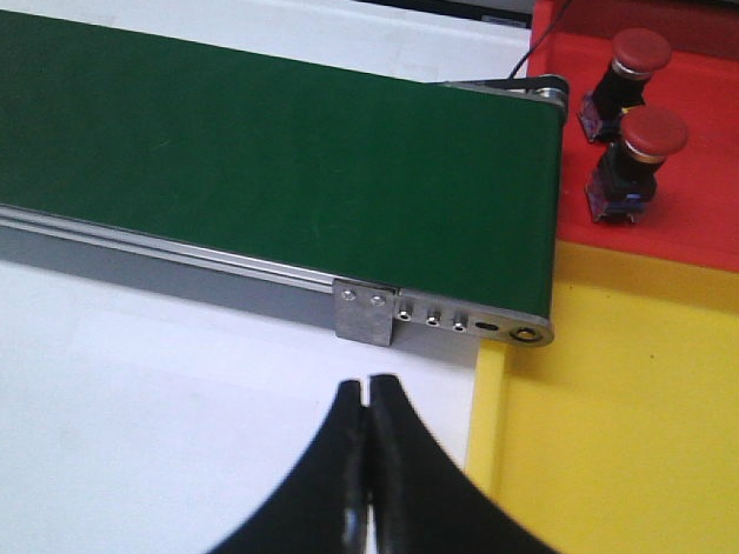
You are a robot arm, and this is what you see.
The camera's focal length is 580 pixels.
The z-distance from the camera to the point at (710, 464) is 32.2 cm.
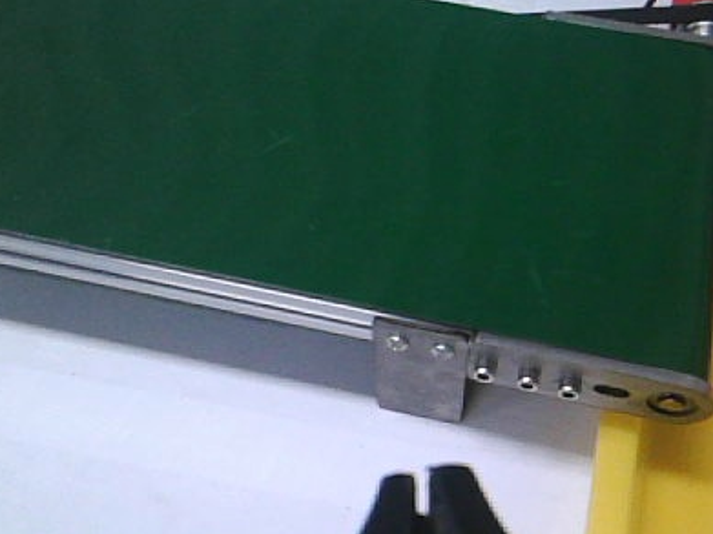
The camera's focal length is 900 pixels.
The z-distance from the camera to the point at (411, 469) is 34.0 cm.
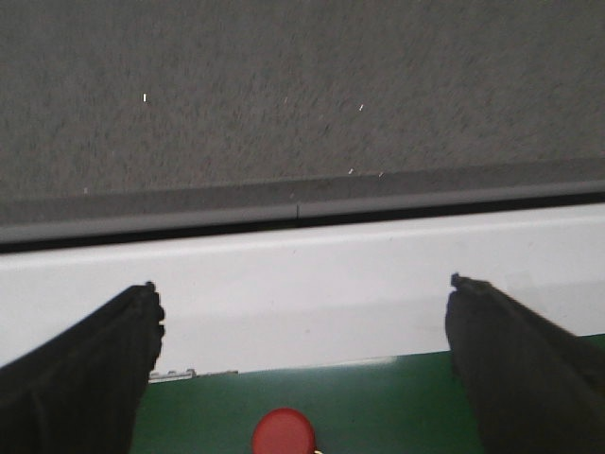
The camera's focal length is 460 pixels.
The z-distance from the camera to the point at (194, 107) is 50.1 cm.
